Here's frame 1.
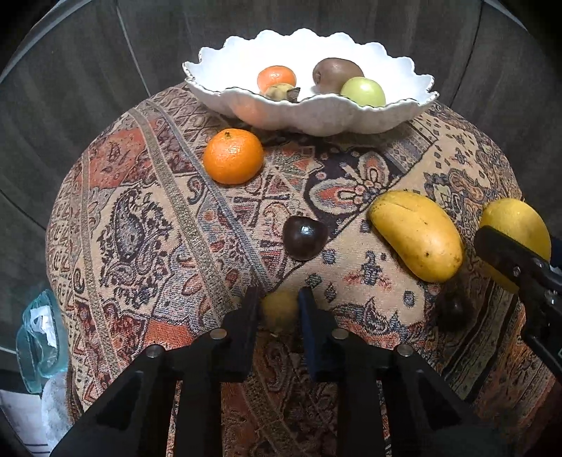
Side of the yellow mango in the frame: right.
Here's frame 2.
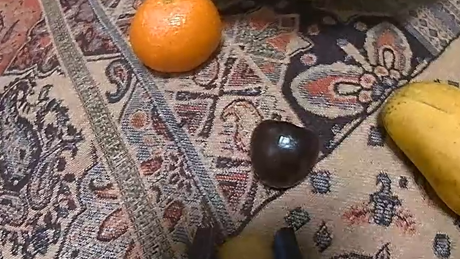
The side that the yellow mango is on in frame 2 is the right.
